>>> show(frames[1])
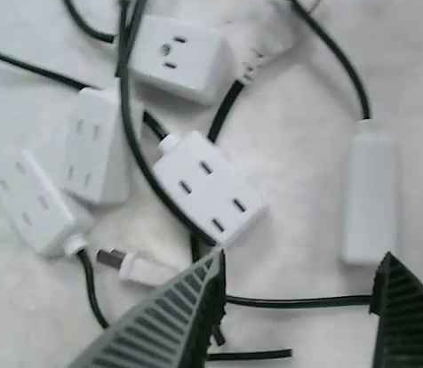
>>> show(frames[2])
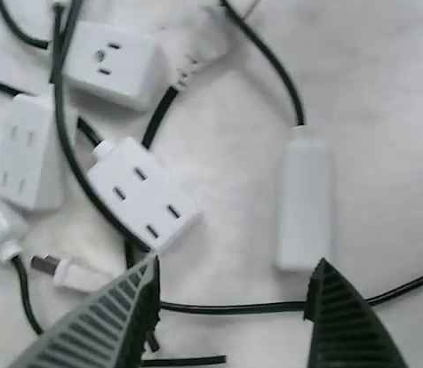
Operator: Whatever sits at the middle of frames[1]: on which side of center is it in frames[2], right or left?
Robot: left
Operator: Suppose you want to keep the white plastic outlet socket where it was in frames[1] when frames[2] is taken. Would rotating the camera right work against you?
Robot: yes
